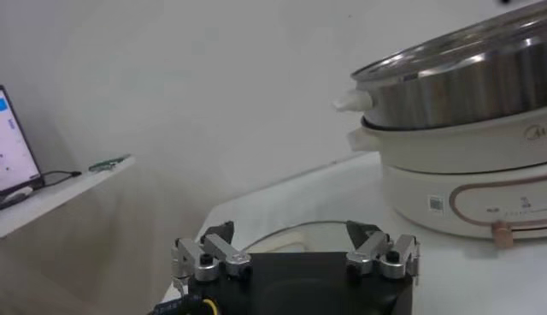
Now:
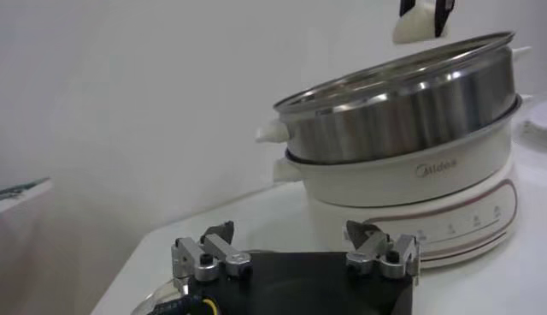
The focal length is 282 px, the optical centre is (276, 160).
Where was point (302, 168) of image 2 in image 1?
[383, 136]
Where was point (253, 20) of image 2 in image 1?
out of view
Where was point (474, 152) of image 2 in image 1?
out of view
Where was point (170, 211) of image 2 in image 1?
[235, 186]
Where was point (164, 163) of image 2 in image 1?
[230, 141]
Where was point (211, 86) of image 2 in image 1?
[274, 65]
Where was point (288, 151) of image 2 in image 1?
[365, 119]
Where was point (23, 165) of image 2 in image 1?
[111, 144]
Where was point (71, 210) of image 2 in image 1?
[149, 185]
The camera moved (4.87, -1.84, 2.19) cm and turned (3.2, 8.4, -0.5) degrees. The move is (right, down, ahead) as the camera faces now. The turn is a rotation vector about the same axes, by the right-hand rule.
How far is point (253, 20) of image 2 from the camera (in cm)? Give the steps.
Match in image 1: out of view, so can't triangulate
Estimated depth ≈ 63.5 cm
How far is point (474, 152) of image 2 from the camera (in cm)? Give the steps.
Match in image 1: out of view, so can't triangulate
Estimated depth ≈ 27.1 cm
